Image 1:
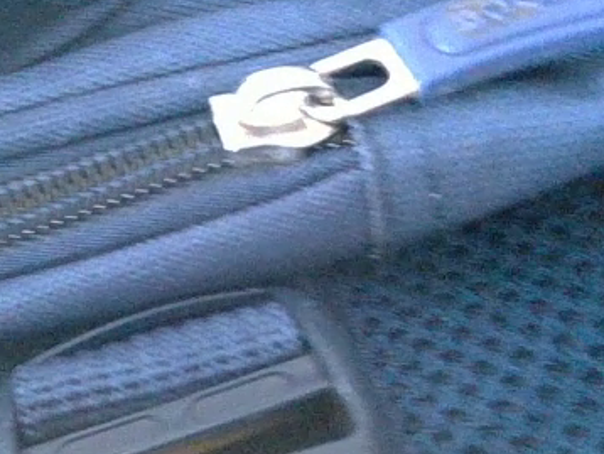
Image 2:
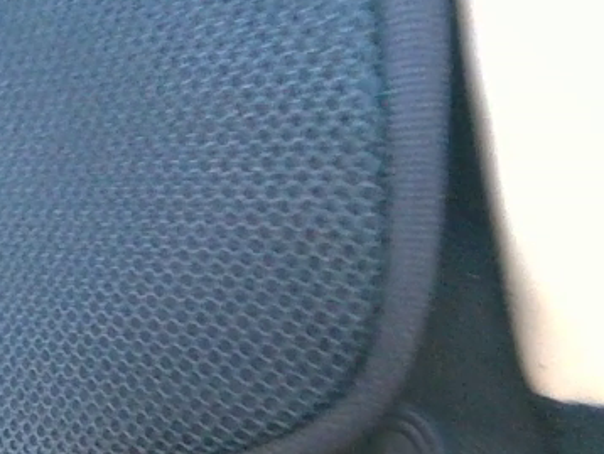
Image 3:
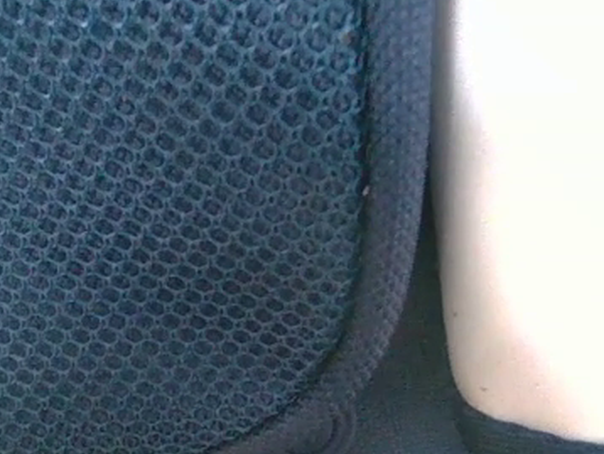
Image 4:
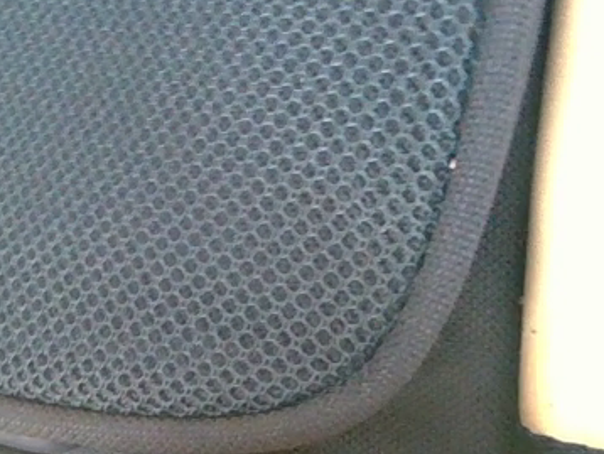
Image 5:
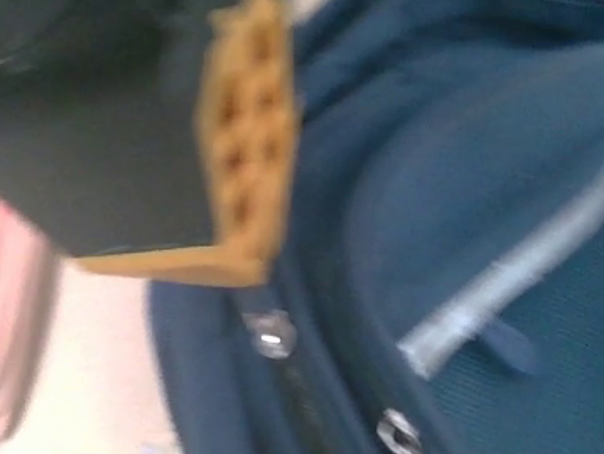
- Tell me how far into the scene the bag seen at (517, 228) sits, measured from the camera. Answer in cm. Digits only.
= 22.2
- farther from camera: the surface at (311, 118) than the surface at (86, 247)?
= Yes.
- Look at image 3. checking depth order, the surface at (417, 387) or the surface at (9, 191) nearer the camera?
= surface at (9, 191)
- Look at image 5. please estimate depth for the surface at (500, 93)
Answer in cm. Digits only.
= 25.3
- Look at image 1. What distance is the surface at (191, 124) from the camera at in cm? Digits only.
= 7.6
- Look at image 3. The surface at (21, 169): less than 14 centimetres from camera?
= Yes.
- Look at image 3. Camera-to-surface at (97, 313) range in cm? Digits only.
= 6.9
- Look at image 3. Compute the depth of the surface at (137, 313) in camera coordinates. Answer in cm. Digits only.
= 6.9
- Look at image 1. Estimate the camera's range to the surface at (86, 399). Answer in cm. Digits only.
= 6.2
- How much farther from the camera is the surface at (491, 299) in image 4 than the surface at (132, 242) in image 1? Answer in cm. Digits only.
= 2.5
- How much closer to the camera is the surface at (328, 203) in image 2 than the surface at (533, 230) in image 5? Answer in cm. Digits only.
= 14.7
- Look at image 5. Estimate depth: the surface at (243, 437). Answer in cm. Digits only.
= 20.6
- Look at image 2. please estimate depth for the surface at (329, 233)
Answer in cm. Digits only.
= 7.9
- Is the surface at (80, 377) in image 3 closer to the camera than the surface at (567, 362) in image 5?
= Yes.
